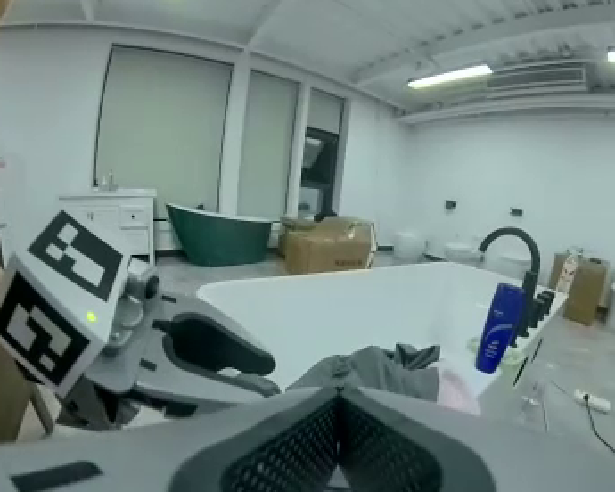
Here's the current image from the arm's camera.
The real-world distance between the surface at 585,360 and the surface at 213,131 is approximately 4.52 m.
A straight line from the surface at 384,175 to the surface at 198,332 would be 4.75 m long.
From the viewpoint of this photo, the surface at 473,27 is 2.00 m away.
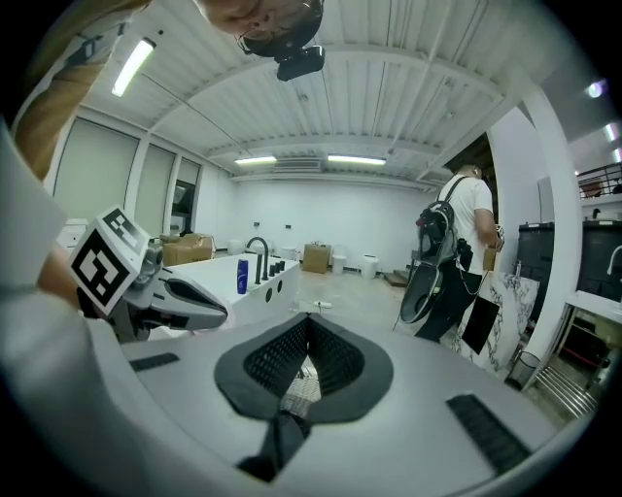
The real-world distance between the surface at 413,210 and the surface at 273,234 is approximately 4.11 m.
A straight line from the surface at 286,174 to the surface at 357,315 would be 3.77 m long.
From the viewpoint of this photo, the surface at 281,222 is 4.35 m away.
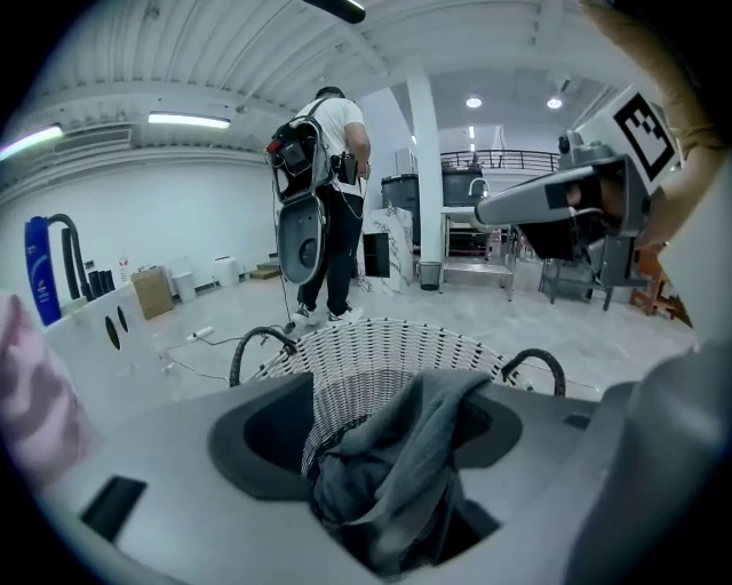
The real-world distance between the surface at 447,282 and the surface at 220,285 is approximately 3.81 m.
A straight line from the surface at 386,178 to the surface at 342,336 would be 2.29 m long.
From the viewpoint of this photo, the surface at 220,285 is 2.68 m away.
